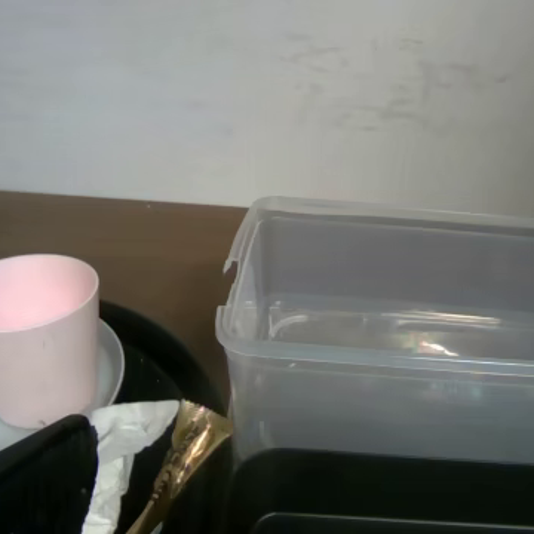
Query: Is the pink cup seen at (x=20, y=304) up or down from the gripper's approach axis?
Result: In the gripper's own frame, pointing straight at the pink cup seen at (x=20, y=304) requires the gripper to move down.
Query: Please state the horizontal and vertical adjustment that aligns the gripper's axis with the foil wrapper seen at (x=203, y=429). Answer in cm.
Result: To center the foil wrapper seen at (x=203, y=429) on the tool axis, the gripper moves 6.2 centimetres left and 10.6 centimetres down.
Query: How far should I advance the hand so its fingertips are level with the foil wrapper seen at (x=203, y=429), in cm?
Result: Ignoring sideways offset, the foil wrapper seen at (x=203, y=429) is ahead of the fingertips along the gripper's pointing direction by 11.6 centimetres.
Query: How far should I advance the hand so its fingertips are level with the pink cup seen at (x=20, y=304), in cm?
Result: Ignoring sideways offset, the pink cup seen at (x=20, y=304) is ahead of the fingertips along the gripper's pointing direction by 18.3 centimetres.
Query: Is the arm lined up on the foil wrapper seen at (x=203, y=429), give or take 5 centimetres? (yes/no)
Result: no
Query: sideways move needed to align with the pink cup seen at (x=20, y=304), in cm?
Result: The lateral shift required before the jaws line up with the pink cup seen at (x=20, y=304) is 18.7 centimetres left.
